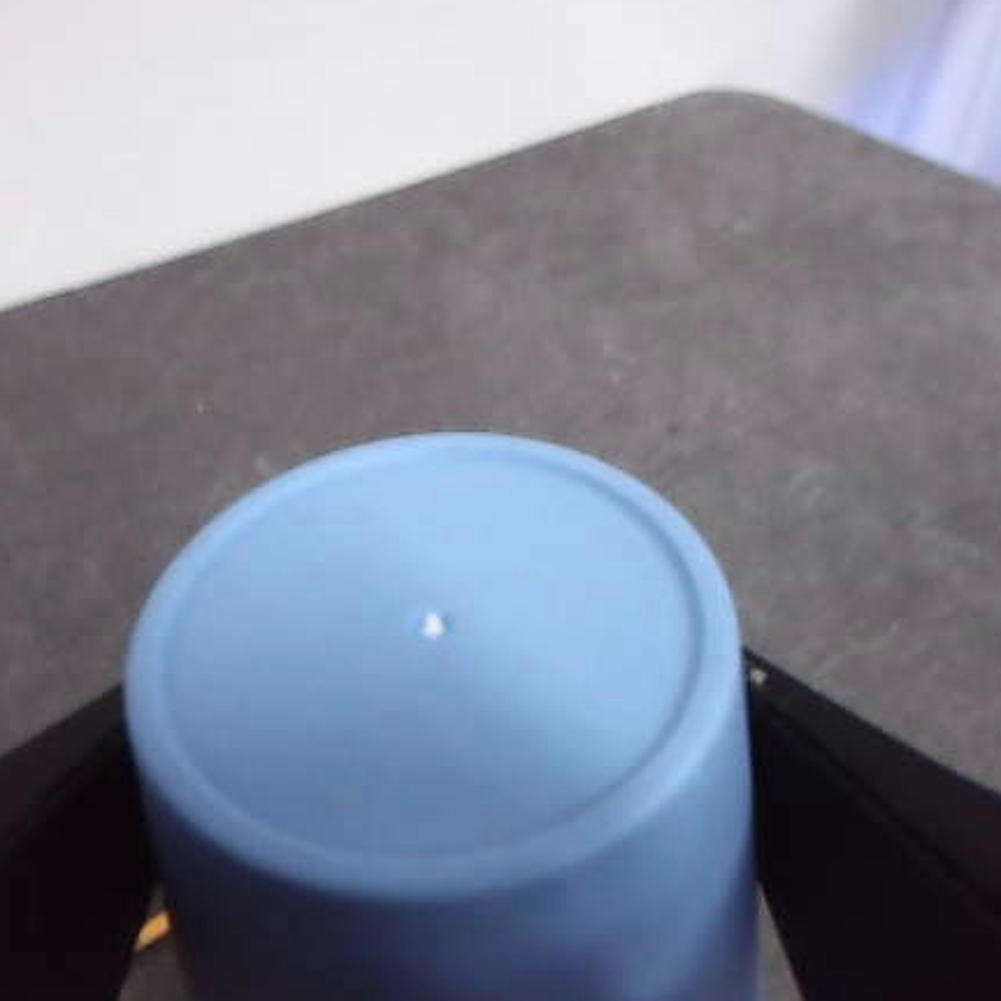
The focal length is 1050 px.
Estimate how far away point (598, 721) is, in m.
0.09
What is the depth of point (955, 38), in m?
1.01
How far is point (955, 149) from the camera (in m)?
1.13
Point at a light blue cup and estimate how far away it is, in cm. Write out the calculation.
Pixel: (440, 707)
Opposite edges: (131, 730), (744, 730)
Size in the image = 744 - 131 = 613 px
Real size ≈ 5.4 cm
Distance from the camera = focal length × real size / size in the image = 1050 × 5.4 / 613 = 9.2 cm
